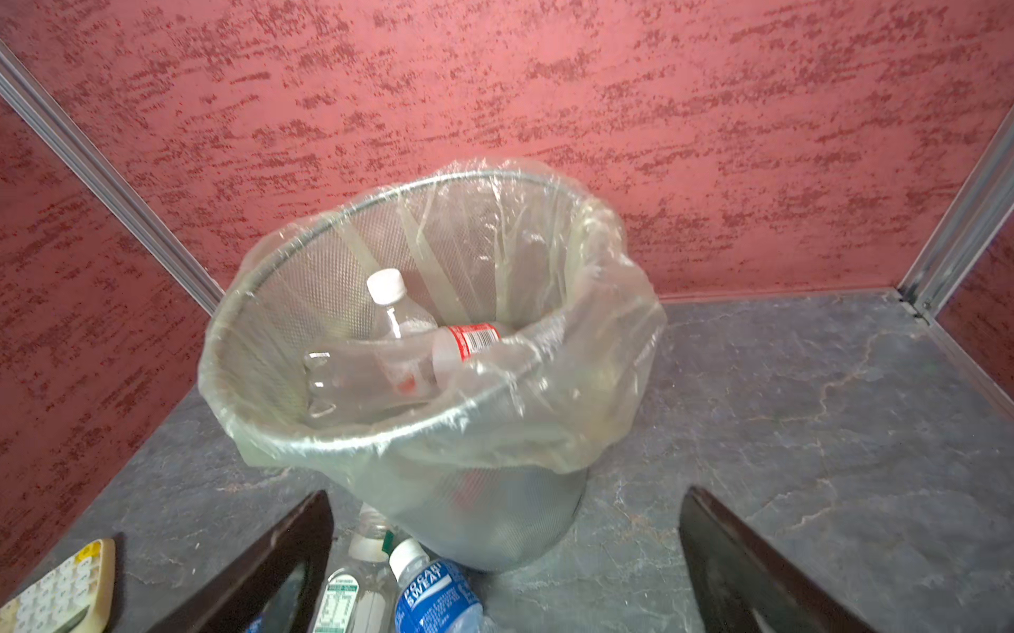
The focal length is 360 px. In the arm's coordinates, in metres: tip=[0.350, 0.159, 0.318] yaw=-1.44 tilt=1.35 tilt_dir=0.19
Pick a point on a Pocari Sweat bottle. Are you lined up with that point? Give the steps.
Pocari Sweat bottle: at (433, 597)
Spot straight below the gripper: below the picture
Gap right in the picture ≈ -0.114 m
Gap up in the picture ≈ 0.042 m
Picture right, in the arm's axes = (cos(yaw), sin(yaw)) = (cos(-1.44), sin(-1.44)) = (0.130, -0.991)
Picture up, in the arm's axes = (-sin(yaw), cos(yaw)) = (0.991, 0.130)
Move = gap right × picture right + gap up × picture up = -0.114 × (0.130, -0.991) + 0.042 × (0.991, 0.130) = (0.027, 0.118) m
New position = tip + move = (0.350, 0.159) + (0.027, 0.118) = (0.377, 0.277) m
Distance to move = √(0.027² + 0.118²) = 0.121 m
Lined up (within 0.02 m)? 0.121 ≥ 0.02, so no
